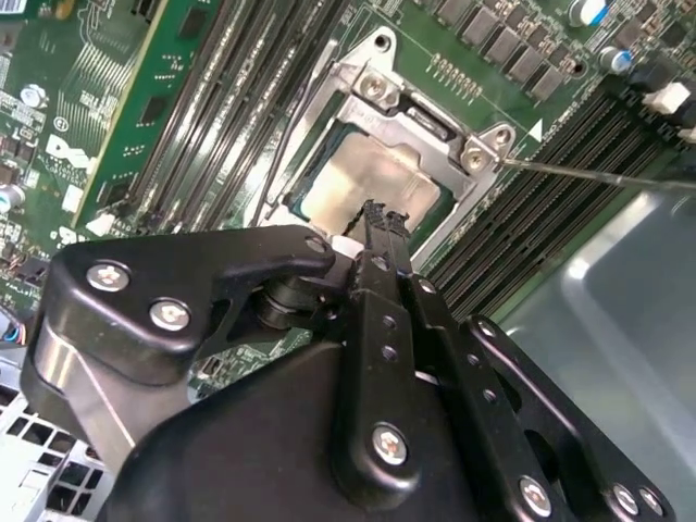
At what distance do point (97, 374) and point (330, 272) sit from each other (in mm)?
64

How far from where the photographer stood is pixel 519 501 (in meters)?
0.06

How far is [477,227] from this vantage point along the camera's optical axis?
0.583 feet

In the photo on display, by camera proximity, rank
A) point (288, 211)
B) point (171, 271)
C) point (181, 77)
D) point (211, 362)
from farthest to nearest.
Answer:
point (211, 362) → point (288, 211) → point (181, 77) → point (171, 271)

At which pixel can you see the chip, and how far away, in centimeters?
[381,175], 16.1 centimeters

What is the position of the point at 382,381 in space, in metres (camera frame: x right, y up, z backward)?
(0.006, -0.021, -0.074)

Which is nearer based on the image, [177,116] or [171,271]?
[171,271]

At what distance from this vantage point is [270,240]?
106 mm

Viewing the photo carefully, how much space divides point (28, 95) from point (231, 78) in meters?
0.07

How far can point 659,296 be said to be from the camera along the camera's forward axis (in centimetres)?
15.0

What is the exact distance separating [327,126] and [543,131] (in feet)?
0.26

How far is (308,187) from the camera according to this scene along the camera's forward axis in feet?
0.54

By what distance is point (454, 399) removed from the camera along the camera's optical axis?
0.08 meters

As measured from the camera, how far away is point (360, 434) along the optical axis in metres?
0.06

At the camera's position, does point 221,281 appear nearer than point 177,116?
Yes

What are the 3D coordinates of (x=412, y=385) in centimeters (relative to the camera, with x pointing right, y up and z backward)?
(1.2, -2.3, -7.7)

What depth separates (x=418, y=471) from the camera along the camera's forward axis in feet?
0.20

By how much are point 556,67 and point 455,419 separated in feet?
0.42
